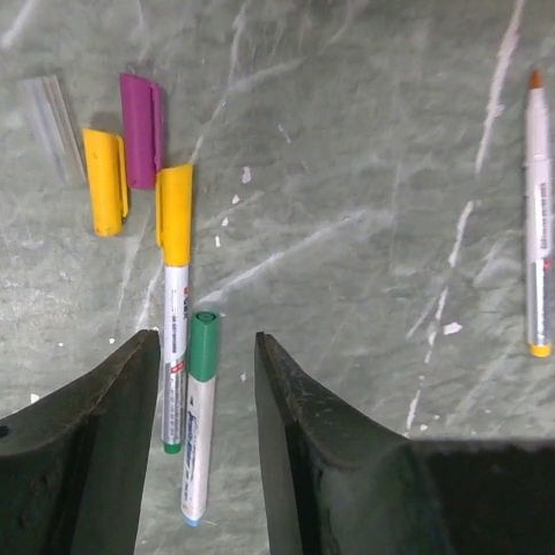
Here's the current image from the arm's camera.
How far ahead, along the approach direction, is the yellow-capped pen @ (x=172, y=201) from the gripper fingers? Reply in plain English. 0.067 m from the fingertips.
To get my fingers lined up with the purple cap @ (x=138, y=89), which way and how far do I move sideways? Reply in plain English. Best guess: 0.027 m to the left.
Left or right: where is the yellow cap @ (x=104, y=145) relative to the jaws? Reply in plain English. For the yellow cap @ (x=104, y=145), it's left.
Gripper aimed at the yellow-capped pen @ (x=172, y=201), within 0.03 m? yes
